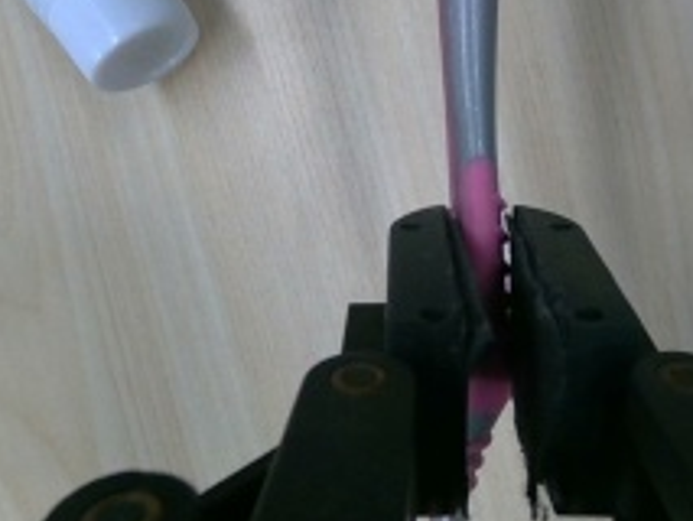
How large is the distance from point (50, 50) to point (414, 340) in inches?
6.09

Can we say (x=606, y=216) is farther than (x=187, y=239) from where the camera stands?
No

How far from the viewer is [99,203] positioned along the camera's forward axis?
0.192 m

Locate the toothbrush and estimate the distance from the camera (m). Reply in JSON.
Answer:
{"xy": [470, 66], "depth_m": 0.083}

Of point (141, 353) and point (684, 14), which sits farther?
point (141, 353)

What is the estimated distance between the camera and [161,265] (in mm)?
191

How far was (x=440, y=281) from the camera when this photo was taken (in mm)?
79

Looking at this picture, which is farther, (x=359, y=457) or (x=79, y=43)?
(x=79, y=43)

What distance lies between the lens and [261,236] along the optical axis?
18.3cm

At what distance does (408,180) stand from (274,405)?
0.069 m

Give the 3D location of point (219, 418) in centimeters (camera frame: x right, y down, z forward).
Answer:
(-3.3, 4.2, 19.5)

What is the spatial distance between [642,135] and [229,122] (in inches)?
3.94

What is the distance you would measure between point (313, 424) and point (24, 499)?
18.3 cm

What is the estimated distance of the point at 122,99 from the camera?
0.184 m

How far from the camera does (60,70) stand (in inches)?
7.37

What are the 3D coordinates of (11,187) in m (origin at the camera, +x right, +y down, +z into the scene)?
(-0.088, -0.020, 0.197)

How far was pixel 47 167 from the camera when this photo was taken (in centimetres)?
19.3

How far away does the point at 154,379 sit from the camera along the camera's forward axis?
19.8 cm
